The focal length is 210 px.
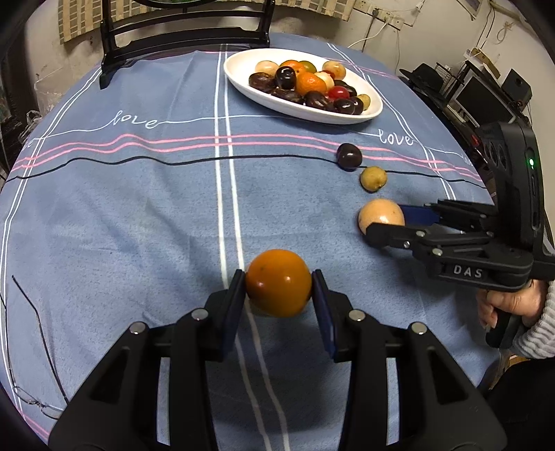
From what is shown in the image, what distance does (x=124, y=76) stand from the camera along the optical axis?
0.26 metres

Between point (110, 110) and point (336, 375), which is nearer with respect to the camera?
point (336, 375)

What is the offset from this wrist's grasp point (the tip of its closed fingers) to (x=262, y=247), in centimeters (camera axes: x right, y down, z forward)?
(-1.1, -1.3, 3.3)

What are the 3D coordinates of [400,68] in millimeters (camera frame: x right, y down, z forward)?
(797, -985, 944)

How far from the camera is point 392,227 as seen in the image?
15.0 cm

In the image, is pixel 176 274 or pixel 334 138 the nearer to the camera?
pixel 176 274

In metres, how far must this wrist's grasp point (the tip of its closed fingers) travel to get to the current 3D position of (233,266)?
0.04

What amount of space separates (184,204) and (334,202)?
0.14 metres

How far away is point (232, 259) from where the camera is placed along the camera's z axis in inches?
6.09

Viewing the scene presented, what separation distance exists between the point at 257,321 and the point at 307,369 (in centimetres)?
5.0

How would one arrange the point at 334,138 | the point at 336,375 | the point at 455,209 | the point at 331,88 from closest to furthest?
the point at 336,375 → the point at 455,209 → the point at 334,138 → the point at 331,88

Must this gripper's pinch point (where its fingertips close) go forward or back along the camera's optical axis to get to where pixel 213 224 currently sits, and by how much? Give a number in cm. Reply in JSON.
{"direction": "forward", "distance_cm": 3.5}

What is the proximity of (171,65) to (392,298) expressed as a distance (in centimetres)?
48.5

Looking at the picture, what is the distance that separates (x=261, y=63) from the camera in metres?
0.27

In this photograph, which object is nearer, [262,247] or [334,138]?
[262,247]

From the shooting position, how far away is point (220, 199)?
177 millimetres

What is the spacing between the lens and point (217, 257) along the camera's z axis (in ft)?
0.50

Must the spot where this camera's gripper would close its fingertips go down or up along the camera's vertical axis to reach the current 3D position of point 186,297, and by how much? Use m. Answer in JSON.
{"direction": "down", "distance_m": 0.019}

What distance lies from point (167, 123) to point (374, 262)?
0.876 ft

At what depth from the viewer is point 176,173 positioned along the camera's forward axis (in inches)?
7.05

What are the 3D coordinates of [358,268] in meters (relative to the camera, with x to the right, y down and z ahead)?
(0.068, 0.041, 0.167)

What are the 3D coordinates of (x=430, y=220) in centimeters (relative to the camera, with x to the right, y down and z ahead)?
(14.5, 0.0, 16.4)

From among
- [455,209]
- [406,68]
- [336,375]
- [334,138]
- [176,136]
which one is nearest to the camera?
[336,375]

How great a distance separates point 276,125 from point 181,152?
11.5 centimetres

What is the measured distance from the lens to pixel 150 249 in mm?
138

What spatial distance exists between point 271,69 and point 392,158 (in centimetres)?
22.0

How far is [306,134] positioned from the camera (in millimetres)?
240
